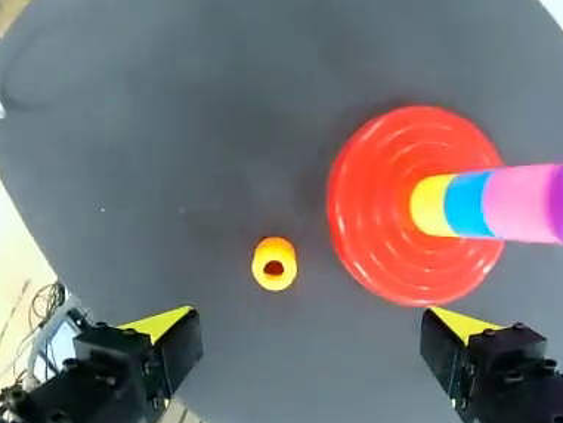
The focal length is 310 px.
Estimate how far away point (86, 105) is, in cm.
22.3
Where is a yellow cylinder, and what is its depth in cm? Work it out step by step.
Position in the image: (274, 258)
Opposite edges: (251, 264), (296, 264)
Span in the image = 296 - 251 = 45 px
True span: about 2.8 cm
Depth = focal length * true span / span in the image = 310 * 2.8 / 45 = 19.3 cm
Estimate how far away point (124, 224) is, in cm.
22.9
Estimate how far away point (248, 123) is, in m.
0.24
